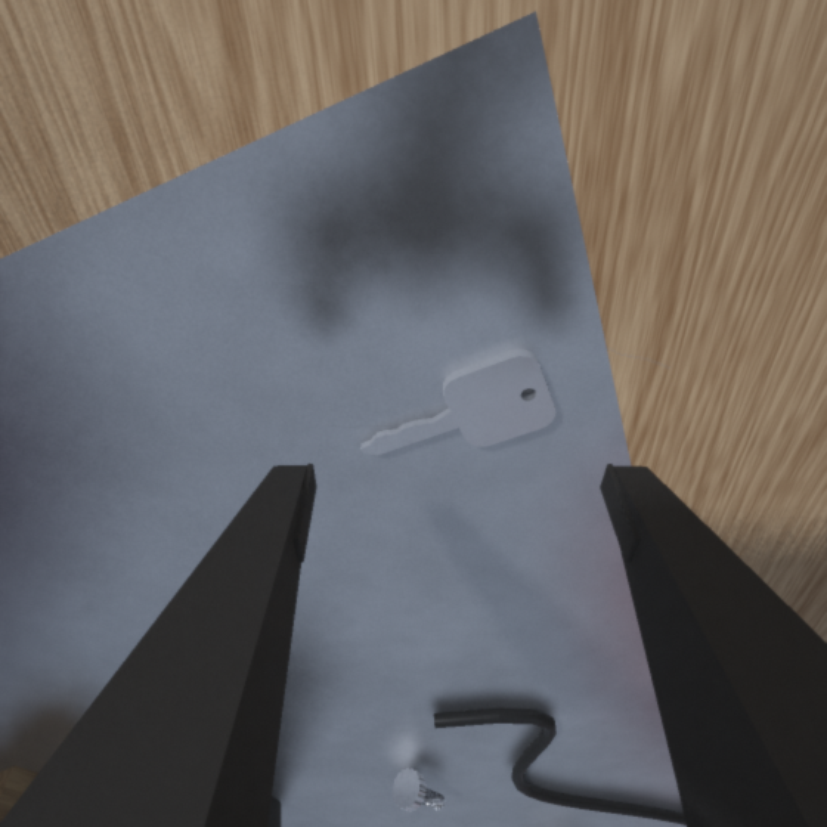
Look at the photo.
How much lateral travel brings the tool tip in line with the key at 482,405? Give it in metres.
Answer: 0.008 metres to the right
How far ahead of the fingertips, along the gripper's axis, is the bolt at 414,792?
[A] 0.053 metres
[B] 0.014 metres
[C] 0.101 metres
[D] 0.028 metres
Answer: B
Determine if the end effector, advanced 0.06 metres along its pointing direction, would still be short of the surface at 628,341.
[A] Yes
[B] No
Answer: B
